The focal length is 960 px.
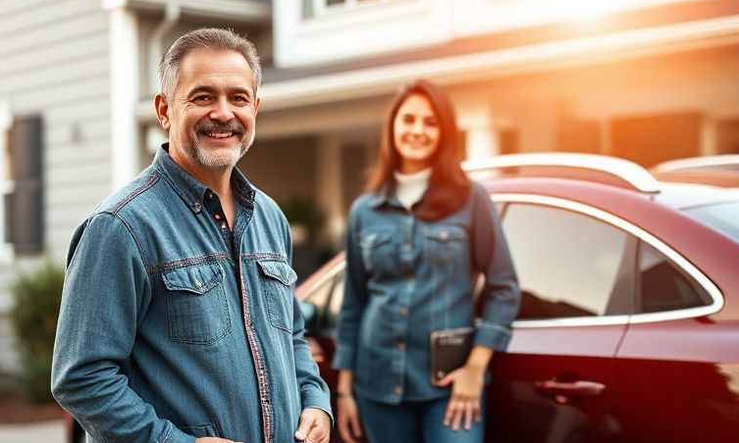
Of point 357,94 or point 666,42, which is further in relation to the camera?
point 357,94

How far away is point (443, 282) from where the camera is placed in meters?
3.45

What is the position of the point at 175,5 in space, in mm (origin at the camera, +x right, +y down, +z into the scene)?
(-1990, -2216, 9900)

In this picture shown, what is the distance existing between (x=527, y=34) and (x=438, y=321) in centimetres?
469

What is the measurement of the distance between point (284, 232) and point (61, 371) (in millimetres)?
768

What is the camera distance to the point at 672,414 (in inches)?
116

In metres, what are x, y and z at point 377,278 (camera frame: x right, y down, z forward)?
(0.03, 0.21, 3.57)

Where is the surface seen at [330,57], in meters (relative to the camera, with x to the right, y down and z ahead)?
(-0.41, -1.74, 10.19)

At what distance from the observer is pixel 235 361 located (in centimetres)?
219

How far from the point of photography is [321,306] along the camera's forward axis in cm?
418

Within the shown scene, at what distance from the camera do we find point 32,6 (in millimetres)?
11038

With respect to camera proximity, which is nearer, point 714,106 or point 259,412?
point 259,412

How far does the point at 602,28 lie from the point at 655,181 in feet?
12.1

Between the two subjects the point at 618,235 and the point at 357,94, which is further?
the point at 357,94

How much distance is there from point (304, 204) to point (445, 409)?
913 centimetres

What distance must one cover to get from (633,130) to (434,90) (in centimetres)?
675

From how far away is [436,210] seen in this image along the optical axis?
3.48 meters

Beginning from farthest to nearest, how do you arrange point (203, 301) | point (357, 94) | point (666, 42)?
point (357, 94), point (666, 42), point (203, 301)

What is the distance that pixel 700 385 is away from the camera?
9.51 feet

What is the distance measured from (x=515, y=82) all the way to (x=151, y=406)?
19.2ft

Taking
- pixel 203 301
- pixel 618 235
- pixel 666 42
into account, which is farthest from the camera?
pixel 666 42

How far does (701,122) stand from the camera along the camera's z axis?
951cm

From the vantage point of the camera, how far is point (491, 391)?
11.3 feet
